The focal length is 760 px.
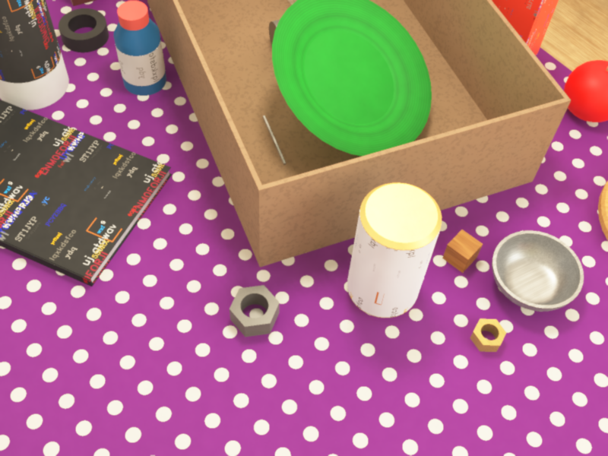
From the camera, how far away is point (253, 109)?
82.3 cm

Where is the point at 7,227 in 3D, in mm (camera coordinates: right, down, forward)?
(-278, 0, 713)

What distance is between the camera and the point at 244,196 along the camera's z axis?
2.246ft

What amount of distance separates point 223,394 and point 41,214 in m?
0.251

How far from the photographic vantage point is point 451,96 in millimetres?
847

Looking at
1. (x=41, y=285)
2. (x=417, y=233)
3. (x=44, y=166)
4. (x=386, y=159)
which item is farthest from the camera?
(x=44, y=166)

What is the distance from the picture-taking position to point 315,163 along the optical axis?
785 millimetres

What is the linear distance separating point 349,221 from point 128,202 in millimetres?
215

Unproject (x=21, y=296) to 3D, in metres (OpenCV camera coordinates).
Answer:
(-0.256, 0.062, 0.687)

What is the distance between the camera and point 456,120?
826mm

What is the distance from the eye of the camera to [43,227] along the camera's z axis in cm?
71.5

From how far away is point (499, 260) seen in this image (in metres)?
0.712

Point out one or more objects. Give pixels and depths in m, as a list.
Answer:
- cube (462, 251): 0.706 m
- can (392, 248): 0.592 m
- bowl (537, 270): 0.720 m

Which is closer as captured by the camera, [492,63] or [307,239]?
[307,239]

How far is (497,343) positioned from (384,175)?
7.00 inches

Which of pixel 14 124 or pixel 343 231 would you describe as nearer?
pixel 343 231

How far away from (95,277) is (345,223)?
0.777ft

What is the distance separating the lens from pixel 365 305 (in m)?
0.679
